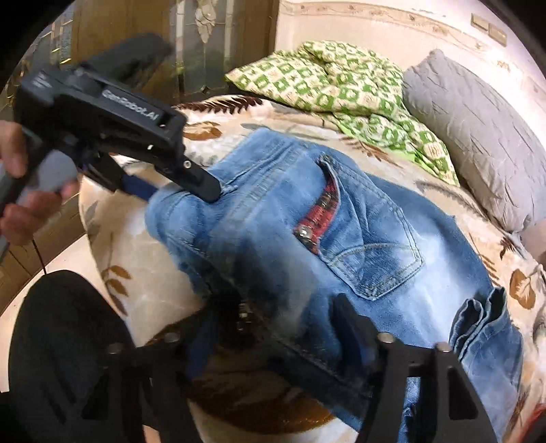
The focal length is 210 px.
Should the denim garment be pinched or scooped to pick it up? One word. Pinched
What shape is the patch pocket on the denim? It is roughly five-sided, with a pointed bottom edge.
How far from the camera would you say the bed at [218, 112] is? That's 0.419m.
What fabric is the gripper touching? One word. Denim
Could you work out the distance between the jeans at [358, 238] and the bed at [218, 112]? Looks like 0.452m.
